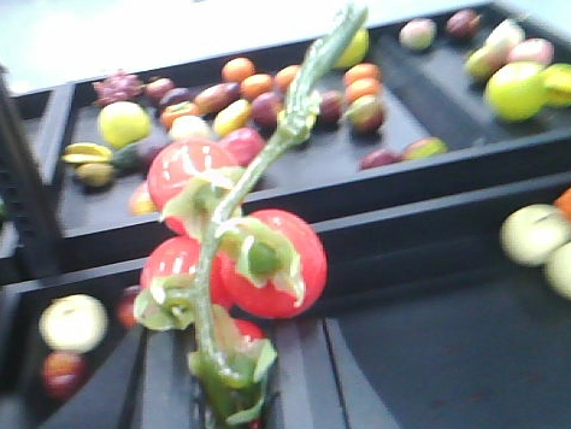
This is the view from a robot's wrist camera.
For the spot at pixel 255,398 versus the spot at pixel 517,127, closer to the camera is the spot at pixel 255,398.
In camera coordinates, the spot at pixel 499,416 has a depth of 719 mm.
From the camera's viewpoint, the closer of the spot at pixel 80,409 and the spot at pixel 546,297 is the spot at pixel 80,409.
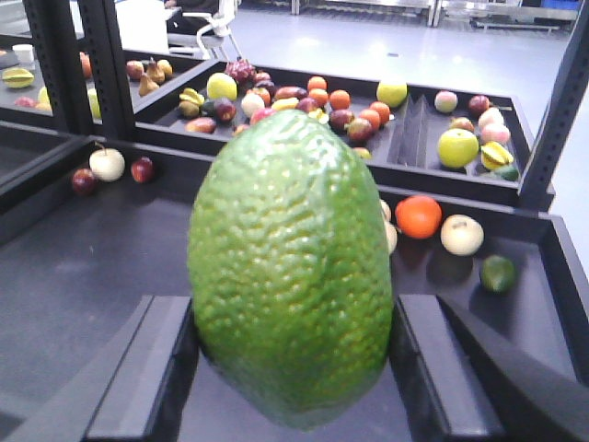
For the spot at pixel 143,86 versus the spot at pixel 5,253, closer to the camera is the spot at pixel 5,253.
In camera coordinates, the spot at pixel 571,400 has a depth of 68 mm.
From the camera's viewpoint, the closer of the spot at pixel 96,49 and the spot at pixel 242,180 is the spot at pixel 242,180.
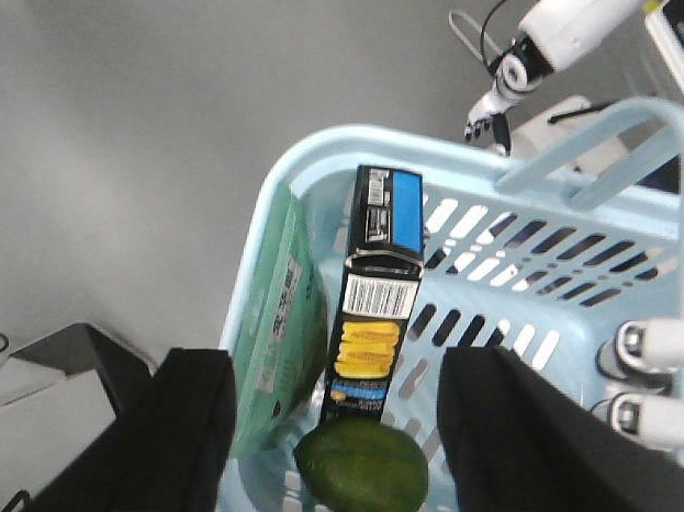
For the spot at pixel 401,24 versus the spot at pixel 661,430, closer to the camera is the spot at pixel 661,430.
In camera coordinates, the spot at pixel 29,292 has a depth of 1130 mm.
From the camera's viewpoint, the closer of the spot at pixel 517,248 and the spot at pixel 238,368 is the spot at pixel 238,368.
